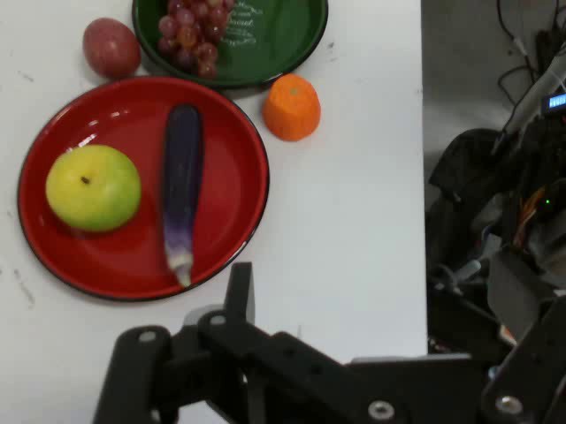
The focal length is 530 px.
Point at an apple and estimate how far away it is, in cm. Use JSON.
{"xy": [93, 187], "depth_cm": 48.6}
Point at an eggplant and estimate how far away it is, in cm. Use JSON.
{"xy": [181, 189], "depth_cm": 51.9}
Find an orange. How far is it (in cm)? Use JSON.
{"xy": [291, 106], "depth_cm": 54.5}
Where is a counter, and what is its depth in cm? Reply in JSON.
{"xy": [354, 248], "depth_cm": 54.0}
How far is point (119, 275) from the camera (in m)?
0.517
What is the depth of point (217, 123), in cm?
57.4
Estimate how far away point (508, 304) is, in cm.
16.5
